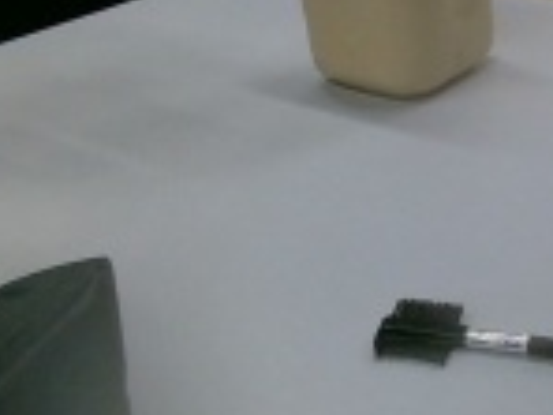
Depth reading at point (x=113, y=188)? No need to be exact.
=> Approximately 393 millimeters.
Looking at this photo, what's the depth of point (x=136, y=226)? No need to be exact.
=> Approximately 360 millimeters.
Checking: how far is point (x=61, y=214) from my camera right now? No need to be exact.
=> Approximately 380 millimeters.
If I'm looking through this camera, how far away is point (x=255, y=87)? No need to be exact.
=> Approximately 474 millimeters.
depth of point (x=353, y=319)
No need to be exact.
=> Approximately 276 millimeters.
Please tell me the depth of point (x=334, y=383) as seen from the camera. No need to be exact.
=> Approximately 252 millimeters.
